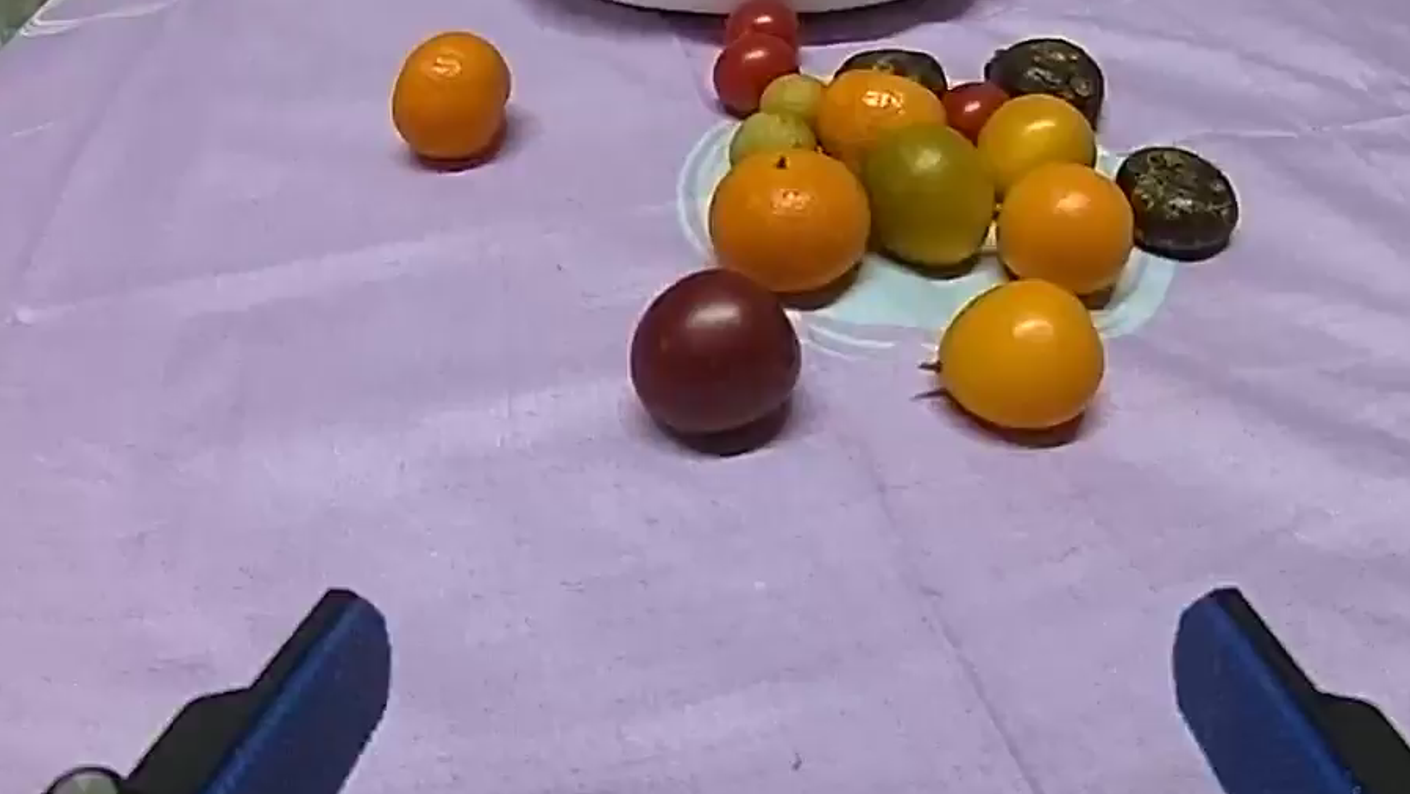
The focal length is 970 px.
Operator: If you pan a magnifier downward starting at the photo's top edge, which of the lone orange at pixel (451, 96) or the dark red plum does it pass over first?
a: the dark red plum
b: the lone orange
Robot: b: the lone orange
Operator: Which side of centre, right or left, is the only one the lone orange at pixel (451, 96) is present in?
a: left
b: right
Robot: a: left
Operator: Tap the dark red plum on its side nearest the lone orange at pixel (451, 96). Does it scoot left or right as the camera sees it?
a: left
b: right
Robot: b: right
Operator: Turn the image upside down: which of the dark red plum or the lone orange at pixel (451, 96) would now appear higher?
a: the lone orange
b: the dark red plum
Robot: b: the dark red plum
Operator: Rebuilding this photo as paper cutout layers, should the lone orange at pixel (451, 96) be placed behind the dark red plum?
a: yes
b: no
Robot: a: yes
